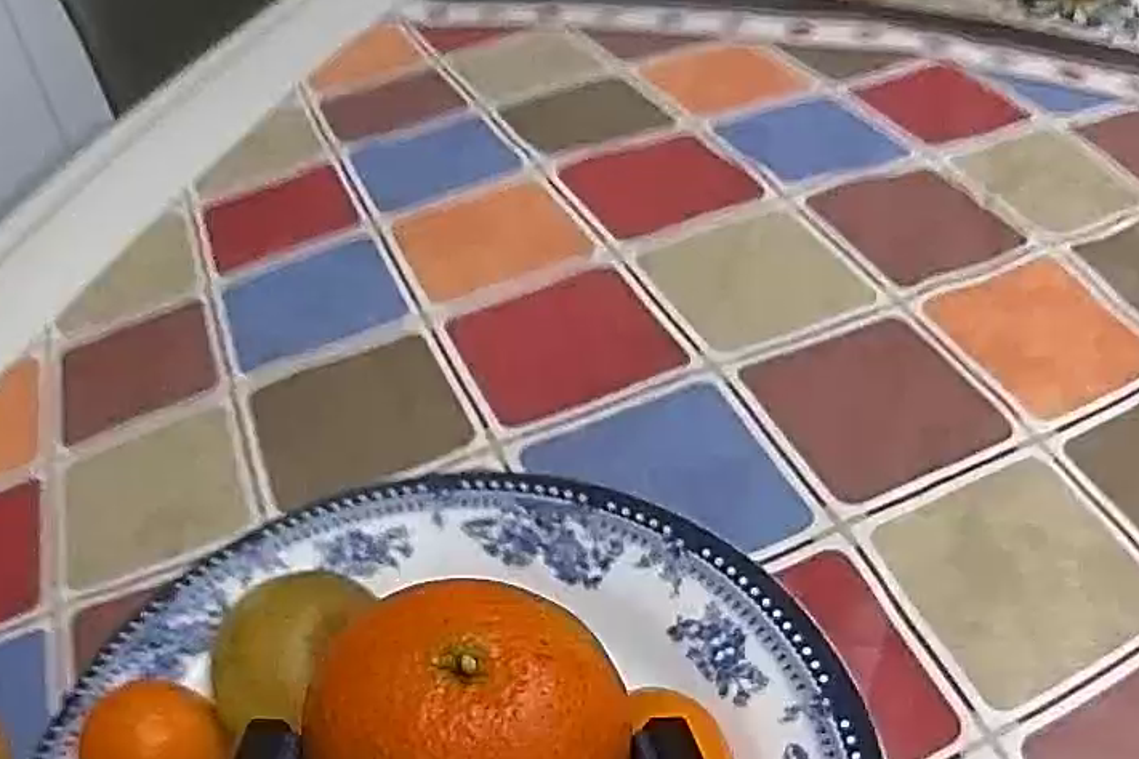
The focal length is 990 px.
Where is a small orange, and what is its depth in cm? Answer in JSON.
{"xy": [151, 746], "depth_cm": 21.9}
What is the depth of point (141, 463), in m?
0.342
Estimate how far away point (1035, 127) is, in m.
0.381
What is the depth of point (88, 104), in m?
1.074
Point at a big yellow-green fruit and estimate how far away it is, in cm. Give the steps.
Position in the image: (276, 631)
Opposite edges: (226, 727), (323, 572)
Span in the image = sqrt((323 - 226)^2 + (727 - 572)^2) = 183 px
Real span: about 4.4 cm
Distance from the camera = focal length * real span / span in the image = 990 * 4.4 / 183 = 23.8 cm
